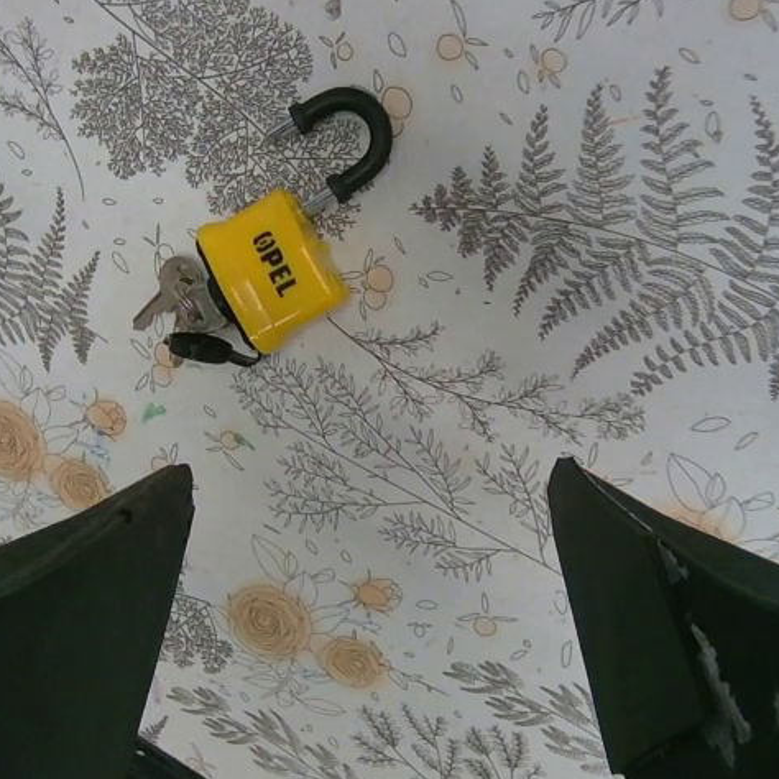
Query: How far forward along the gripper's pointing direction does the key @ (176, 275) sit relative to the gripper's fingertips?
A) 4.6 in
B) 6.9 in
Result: A
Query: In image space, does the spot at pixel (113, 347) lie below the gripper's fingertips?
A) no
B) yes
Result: A
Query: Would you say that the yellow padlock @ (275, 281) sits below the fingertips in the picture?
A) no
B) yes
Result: A
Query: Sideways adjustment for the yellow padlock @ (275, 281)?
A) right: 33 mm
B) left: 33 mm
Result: B
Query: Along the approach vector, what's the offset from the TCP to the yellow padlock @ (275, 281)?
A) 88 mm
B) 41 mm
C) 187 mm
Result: A
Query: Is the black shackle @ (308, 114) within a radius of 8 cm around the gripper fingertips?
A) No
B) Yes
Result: A
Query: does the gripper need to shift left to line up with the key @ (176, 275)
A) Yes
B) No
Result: A
